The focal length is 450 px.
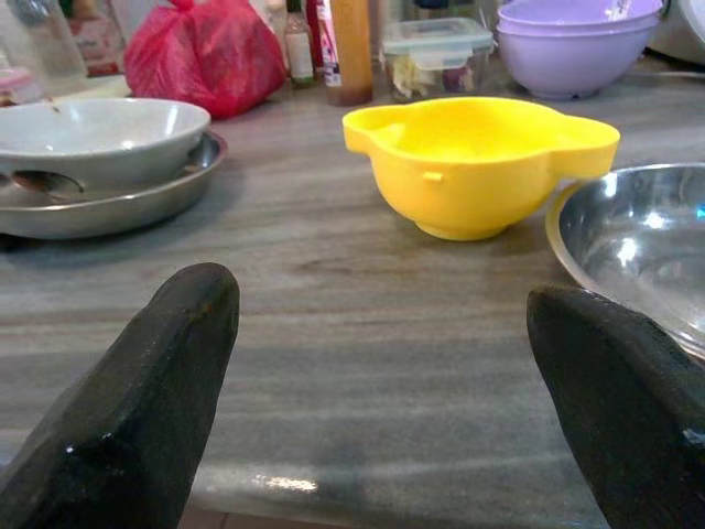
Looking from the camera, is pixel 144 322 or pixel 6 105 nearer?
pixel 144 322

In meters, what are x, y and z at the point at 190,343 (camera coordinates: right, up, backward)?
(-0.027, -0.013, -0.071)

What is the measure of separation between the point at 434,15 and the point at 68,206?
21.24 inches

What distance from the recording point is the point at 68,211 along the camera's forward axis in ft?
0.781

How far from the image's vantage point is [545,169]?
0.660ft

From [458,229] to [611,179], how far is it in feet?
0.265

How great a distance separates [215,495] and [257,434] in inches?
0.89

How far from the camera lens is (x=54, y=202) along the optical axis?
0.873 feet

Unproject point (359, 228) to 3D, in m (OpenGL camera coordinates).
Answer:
(0.002, 0.021, -0.267)

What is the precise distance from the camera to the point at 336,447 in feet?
0.494

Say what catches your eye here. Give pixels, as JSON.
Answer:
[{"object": "yellow bowl", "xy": [477, 159]}]

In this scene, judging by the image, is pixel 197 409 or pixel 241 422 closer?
pixel 197 409

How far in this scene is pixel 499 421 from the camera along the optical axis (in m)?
0.153

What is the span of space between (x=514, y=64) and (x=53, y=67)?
1.782 ft

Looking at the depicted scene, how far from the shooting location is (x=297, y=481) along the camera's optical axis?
0.143m

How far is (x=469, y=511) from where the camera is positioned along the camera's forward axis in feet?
0.433

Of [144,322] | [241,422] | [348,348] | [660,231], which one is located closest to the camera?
[144,322]

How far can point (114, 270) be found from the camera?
0.252 m
